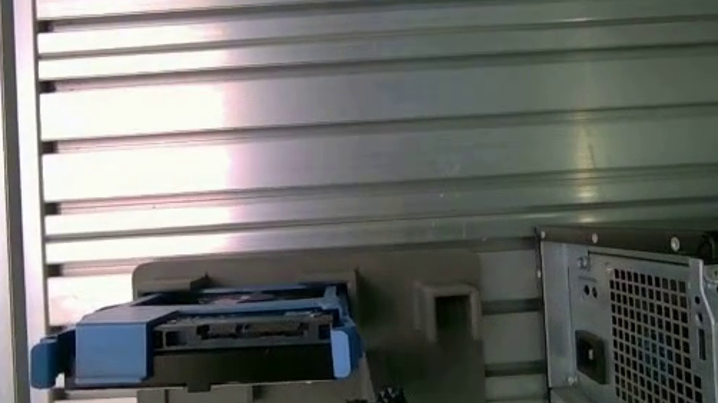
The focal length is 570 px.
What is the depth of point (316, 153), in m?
0.363
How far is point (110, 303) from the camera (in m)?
0.360
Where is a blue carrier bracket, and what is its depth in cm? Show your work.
Location: (232, 329)
Opposite edges: (37, 344), (356, 329)
Span in the image = √((356 - 37)² + (344 - 329)²) = 319 px
Actual span ≈ 11.2 cm
Distance = focal length × actual span / span in the image = 570 × 11.2 / 319 = 20.0 cm
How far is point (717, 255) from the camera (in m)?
0.192
